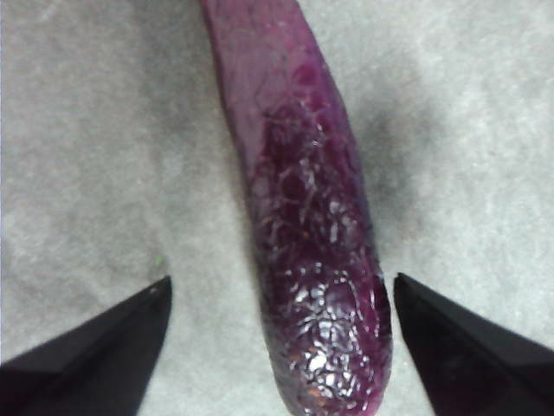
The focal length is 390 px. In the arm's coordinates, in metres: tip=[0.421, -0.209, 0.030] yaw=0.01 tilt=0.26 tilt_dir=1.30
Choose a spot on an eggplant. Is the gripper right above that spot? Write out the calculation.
Eggplant: at (307, 235)
Going straight down, the gripper lands at: (283, 288)
Gap right in the image ~ 0.005 m
Gap up in the image ~ 0.022 m
Image right, in the arm's axes = (cos(yaw), sin(yaw)) = (cos(0.01), sin(0.01)) = (1.000, 0.010)
Image up, in the arm's axes = (-sin(yaw), cos(yaw)) = (-0.010, 1.000)
Move = gap right * image right + gap up * image up = 0.005 * (1.000, 0.010) + 0.022 * (-0.010, 1.000) = (0.005, 0.022) m
New position = tip + move = (0.421, -0.209) + (0.005, 0.022) = (0.426, -0.187) m
Length of the move = sqrt(0.005**2 + 0.022**2) = 0.023 m
Lined up (within 0.02 m)? 0.023 >= 0.02, so no
